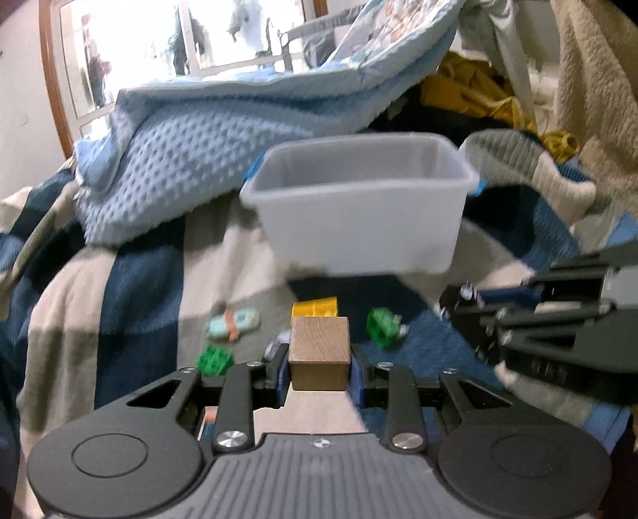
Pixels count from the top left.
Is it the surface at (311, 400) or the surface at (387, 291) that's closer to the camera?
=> the surface at (311, 400)
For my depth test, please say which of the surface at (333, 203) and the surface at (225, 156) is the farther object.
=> the surface at (225, 156)
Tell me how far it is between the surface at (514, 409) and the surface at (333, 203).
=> 28.3 cm
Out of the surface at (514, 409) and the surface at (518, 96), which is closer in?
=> the surface at (514, 409)
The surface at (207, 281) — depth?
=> 42.6 cm
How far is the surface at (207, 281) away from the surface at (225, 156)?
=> 20.0 cm
